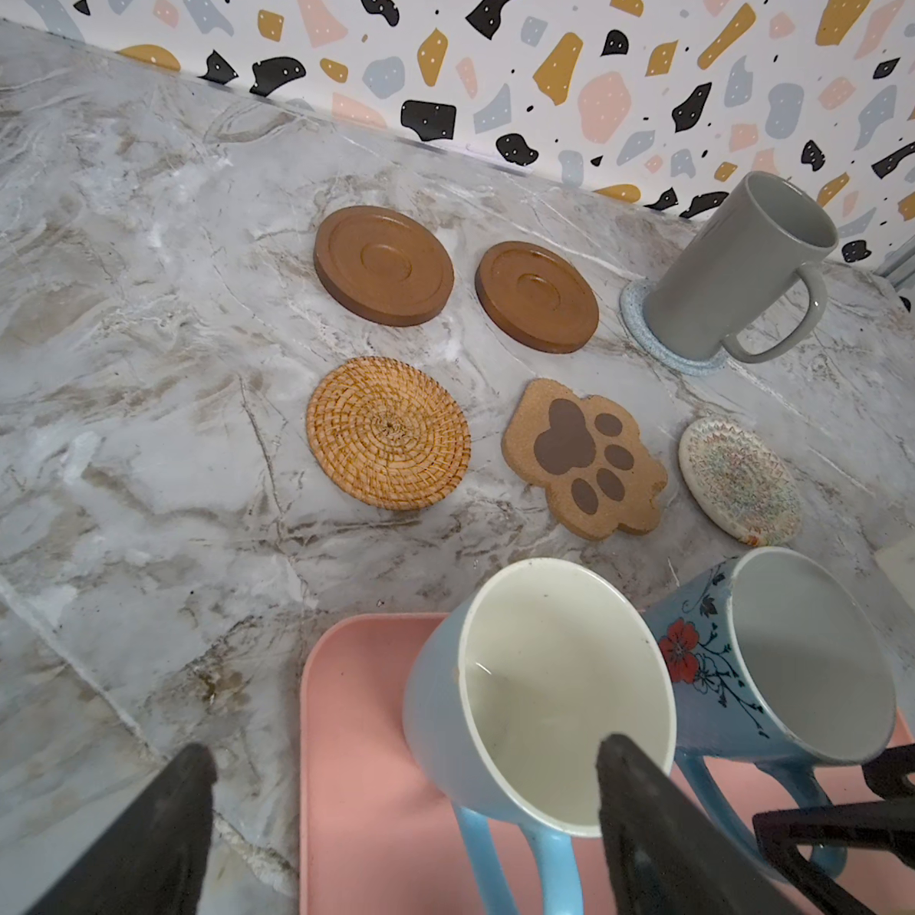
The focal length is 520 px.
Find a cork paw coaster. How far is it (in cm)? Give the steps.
Location: (574, 440)
Edges: (526, 389), (649, 531)
Size in the image = √((649 - 526)² + (531 - 389)²) = 188 px
True size ≈ 12.4 cm
Depth = focal length × true size / size in the image = 520 × 12.4 / 188 = 34.3 cm
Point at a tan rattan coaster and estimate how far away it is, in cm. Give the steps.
Location: (384, 421)
Edges: (322, 382), (454, 488)
Size in the image = √((454 - 322)² + (488 - 382)²) = 169 px
True size ≈ 10.4 cm
Depth = focal length × true size / size in the image = 520 × 10.4 / 169 = 32.0 cm
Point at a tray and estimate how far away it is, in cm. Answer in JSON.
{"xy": [384, 862], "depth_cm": 22.3}
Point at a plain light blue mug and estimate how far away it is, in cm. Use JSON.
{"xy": [538, 670], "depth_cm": 23.9}
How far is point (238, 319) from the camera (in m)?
0.337
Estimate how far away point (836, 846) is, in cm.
17.5
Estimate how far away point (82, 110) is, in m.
0.383
